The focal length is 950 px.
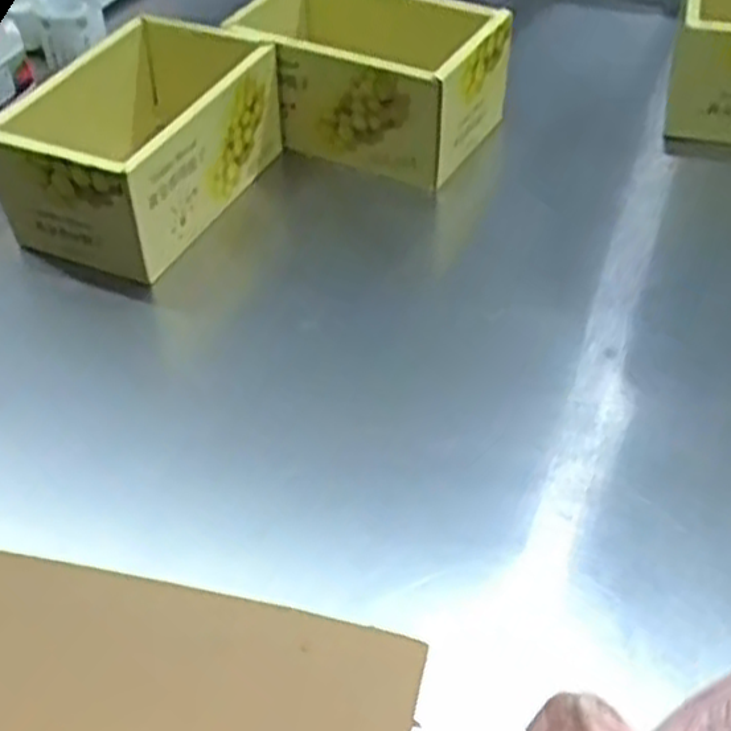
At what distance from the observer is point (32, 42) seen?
107.3cm

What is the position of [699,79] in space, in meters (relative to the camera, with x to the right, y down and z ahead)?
(0.323, -0.276, 0.937)

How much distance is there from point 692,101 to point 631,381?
40.9 centimetres

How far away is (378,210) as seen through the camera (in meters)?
0.894

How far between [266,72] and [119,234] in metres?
0.216

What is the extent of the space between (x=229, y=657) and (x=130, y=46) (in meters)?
0.650

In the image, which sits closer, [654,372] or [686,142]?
[654,372]

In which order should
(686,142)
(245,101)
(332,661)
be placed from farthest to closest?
(686,142), (245,101), (332,661)

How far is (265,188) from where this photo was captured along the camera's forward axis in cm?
92.0

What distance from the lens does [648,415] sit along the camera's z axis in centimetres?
66.5

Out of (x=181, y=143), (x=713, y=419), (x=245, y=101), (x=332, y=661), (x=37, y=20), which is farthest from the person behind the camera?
(x=37, y=20)

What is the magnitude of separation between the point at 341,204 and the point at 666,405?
37.7 cm

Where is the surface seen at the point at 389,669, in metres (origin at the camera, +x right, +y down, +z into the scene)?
(0.011, 0.139, 0.427)

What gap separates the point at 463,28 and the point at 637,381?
1.338 feet

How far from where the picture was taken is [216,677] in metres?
0.420

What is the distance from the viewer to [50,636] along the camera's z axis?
16.96 inches

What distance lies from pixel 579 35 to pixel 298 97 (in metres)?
0.411

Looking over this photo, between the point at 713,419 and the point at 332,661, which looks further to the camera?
the point at 713,419

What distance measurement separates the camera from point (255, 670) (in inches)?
16.68

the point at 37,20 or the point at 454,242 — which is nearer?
the point at 454,242

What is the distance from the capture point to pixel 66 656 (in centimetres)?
42.6

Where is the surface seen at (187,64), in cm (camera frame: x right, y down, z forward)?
(-16.6, -27.9, 89.0)

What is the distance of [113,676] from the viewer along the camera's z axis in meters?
0.420
